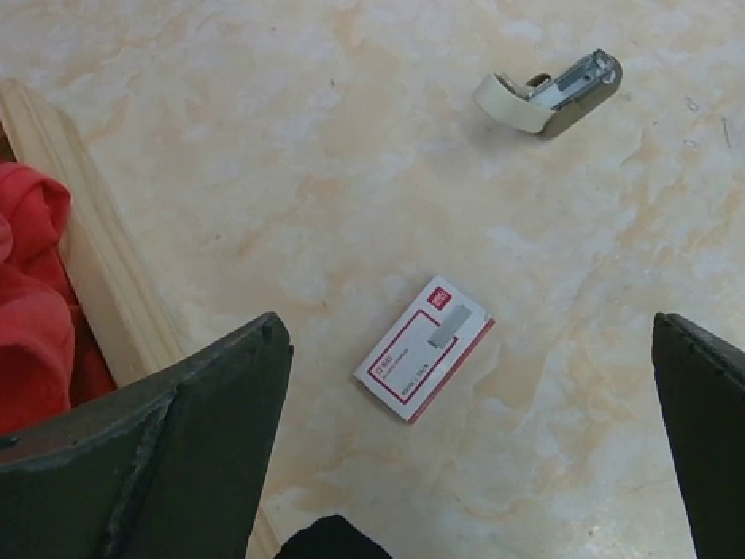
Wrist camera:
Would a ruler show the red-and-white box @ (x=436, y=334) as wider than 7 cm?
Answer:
No.
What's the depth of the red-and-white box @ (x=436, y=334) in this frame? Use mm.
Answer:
Somewhere near 318 mm.
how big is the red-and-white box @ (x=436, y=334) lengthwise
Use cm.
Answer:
6.8 cm end to end.
